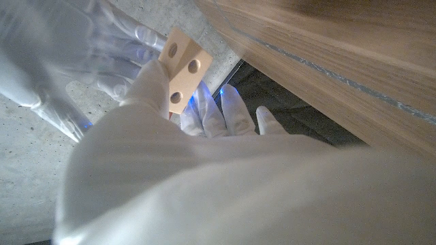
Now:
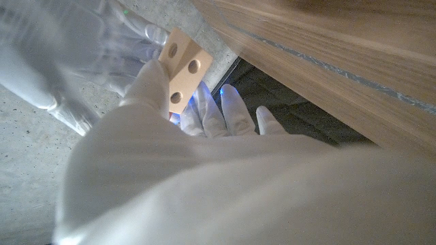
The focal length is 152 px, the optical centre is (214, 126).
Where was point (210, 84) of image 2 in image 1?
[213, 86]
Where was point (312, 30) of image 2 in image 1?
[315, 38]
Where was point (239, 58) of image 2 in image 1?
[242, 60]
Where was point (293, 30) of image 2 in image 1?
[297, 37]
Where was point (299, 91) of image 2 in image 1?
[301, 95]
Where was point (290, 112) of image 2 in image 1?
[291, 116]
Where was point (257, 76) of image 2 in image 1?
[259, 79]
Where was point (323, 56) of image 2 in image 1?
[326, 63]
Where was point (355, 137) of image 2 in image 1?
[355, 143]
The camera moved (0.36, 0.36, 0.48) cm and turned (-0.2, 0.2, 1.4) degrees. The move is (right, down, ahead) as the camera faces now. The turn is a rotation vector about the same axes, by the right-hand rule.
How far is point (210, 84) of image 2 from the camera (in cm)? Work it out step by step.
Same point in image 1: (213, 86)
Lens distortion: small
Without the rotation = (213, 86) rotated by (0.2, -0.2, -1.4) degrees = (211, 85)
Parallax in x = 211 - 210 = 1 px, too small to triangulate
Depth ~ 83.7 cm
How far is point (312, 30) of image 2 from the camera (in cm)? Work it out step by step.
Same point in image 1: (315, 38)
Lens distortion: small, but non-square pixels can throw off triangulation
Depth ~ 21.1 cm
